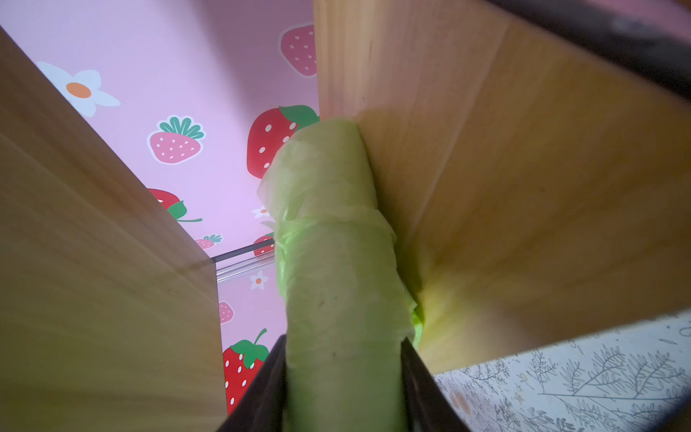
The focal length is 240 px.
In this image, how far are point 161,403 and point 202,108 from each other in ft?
1.040

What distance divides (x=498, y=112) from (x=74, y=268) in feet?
0.620

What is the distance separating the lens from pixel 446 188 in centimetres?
8.3

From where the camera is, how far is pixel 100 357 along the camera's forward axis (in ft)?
0.398

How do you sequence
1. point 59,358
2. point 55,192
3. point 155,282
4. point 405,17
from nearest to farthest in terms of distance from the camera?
point 405,17 < point 59,358 < point 55,192 < point 155,282

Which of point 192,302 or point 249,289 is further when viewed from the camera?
point 249,289

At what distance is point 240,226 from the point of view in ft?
2.123

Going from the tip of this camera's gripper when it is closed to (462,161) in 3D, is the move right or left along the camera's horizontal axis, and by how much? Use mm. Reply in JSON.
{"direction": "right", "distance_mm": 36}

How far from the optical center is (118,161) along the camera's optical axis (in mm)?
181

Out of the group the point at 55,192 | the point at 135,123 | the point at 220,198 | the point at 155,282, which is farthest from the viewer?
the point at 220,198

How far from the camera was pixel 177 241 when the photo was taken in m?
0.238

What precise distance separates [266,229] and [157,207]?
0.500 m

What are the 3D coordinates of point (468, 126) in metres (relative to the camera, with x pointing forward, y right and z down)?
(0.067, 0.035, -0.022)

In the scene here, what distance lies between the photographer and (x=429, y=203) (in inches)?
3.73

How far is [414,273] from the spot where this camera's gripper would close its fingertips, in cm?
5.1

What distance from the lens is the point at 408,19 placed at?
0.077 m

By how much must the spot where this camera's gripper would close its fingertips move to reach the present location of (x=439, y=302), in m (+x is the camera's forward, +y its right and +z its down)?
(0.014, 0.044, -0.013)

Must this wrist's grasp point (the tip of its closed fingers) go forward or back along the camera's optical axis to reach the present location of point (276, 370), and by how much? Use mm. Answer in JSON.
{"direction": "back", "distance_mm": 21}

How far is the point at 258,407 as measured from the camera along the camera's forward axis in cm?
6.2

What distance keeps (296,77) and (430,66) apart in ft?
1.041

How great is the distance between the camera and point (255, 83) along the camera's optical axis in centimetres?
33.2

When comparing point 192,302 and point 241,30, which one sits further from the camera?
point 241,30

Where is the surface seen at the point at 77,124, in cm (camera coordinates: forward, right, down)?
(15.0, -16.4, -5.1)

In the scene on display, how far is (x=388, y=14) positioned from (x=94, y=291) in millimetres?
186

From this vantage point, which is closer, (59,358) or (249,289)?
(59,358)

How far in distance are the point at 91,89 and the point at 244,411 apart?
1.229 feet

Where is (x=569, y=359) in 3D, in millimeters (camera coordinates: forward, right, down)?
(245, 232, 140)
